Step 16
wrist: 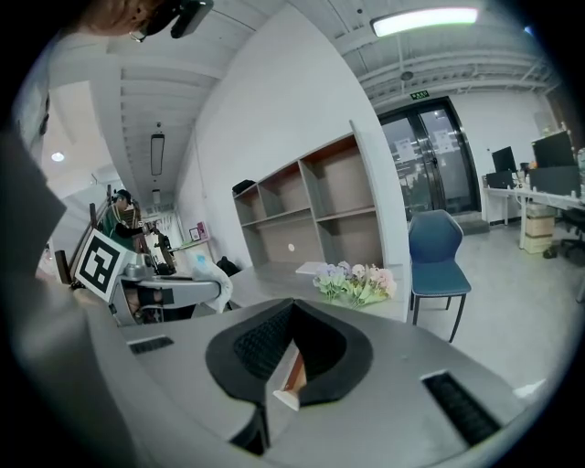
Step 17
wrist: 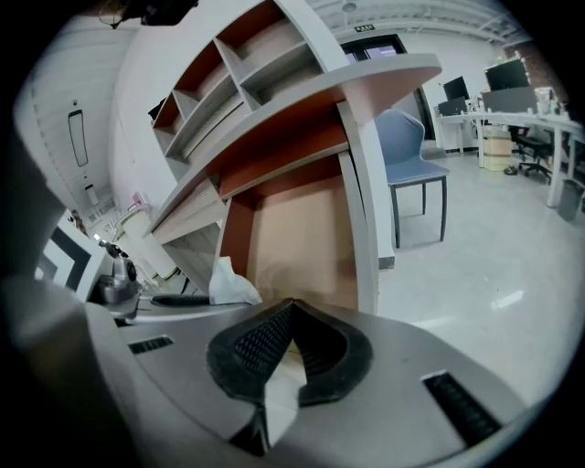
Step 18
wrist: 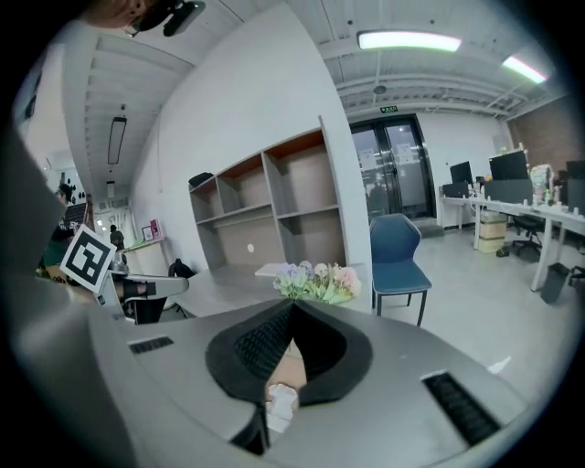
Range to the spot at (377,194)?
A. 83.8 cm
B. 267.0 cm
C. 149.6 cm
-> B. 267.0 cm
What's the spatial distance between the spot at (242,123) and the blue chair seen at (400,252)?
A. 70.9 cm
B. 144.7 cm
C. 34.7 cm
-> B. 144.7 cm
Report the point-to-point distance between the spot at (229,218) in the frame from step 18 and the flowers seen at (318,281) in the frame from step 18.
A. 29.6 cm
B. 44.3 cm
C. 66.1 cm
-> C. 66.1 cm
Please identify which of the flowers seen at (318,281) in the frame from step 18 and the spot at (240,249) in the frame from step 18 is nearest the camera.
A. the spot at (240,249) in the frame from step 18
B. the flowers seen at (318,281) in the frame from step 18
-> B. the flowers seen at (318,281) in the frame from step 18
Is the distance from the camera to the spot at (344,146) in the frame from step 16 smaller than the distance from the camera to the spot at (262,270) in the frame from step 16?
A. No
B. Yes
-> B. Yes
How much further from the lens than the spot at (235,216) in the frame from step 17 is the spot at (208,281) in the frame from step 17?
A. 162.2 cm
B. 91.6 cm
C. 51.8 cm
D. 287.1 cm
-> C. 51.8 cm
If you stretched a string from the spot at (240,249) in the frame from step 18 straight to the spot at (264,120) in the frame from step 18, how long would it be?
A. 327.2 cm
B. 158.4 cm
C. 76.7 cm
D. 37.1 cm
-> C. 76.7 cm
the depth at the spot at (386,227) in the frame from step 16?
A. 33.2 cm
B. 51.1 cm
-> B. 51.1 cm
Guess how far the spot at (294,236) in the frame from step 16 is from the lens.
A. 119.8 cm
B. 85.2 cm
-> B. 85.2 cm
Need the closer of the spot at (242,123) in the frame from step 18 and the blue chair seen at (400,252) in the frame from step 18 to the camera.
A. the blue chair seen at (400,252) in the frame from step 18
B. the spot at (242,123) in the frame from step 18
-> B. the spot at (242,123) in the frame from step 18
